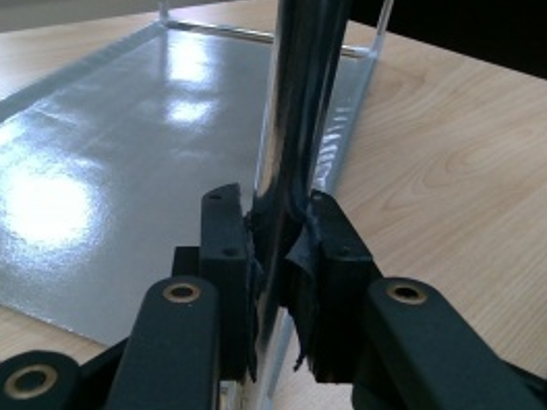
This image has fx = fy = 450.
Prompt: Please report the distance between the lens and the shiny upright post at (299,83). No need to be exact.
Response: The shiny upright post at (299,83) has a depth from the camera of 77 mm.

Prompt: The spot at pixel (272,402) is how far from the shiny upright post at (299,83)? No need to be exact.
Response: A string stretched from the shiny upright post at (299,83) to the spot at pixel (272,402) would measure 134 mm.

Prompt: Please report the distance between the lens and the spot at pixel (305,241). No need to be exact.
Response: The spot at pixel (305,241) sits 92 mm from the camera.

Prompt: Looking at this photo, what's the depth of the spot at pixel (272,402)? No need to be exact.
Response: The camera is separated from the spot at pixel (272,402) by 170 mm.

Prompt: Check whether the spot at pixel (461,288) lies at a greater depth than the spot at pixel (394,98). Write 1 for yes and 0 for no.
Response: 0

Prompt: Hey, which is nearer the camera, the spot at pixel (96,371) or the spot at pixel (100,340)?
Response: Between the spot at pixel (96,371) and the spot at pixel (100,340), the one closer to the camera is the spot at pixel (96,371).

